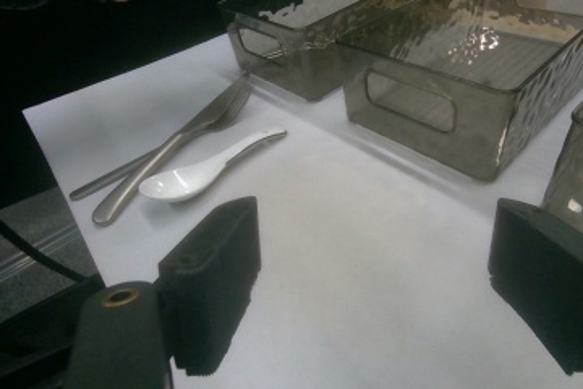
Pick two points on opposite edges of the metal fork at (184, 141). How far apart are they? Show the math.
Real span ≈ 20.5 cm
Endpoints: (94, 219), (250, 85)
Span in the image = √((250 - 94)² + (219 - 85)²) = 206 px
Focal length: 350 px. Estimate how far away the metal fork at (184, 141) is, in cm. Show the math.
Distance = focal length · real span / span in the image = 350 · 20.5 / 206 = 34.8 cm
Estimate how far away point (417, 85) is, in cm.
24.8
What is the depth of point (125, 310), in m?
0.06
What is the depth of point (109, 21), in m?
0.97
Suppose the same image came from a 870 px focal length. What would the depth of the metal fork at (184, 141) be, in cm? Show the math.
Distance = focal length · real span / span in the image = 870 · 20.5 / 206 = 86.6 cm
